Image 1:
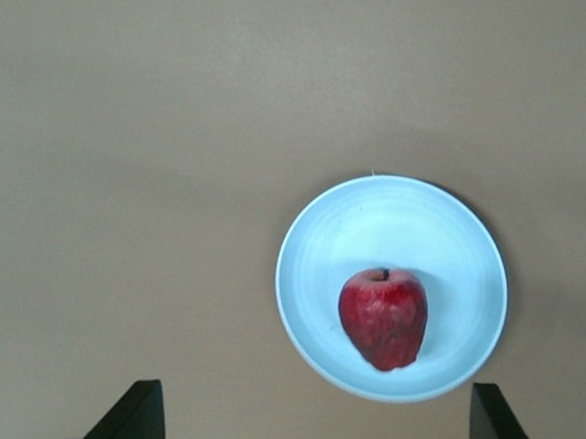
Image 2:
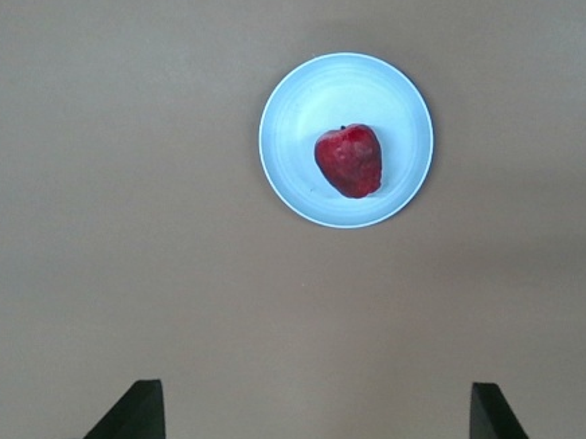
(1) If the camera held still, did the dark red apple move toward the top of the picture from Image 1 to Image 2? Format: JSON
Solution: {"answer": "yes"}
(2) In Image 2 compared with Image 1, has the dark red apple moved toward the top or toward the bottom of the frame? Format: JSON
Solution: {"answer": "toward the top"}
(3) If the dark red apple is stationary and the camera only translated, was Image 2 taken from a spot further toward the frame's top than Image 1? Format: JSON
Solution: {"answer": "no"}
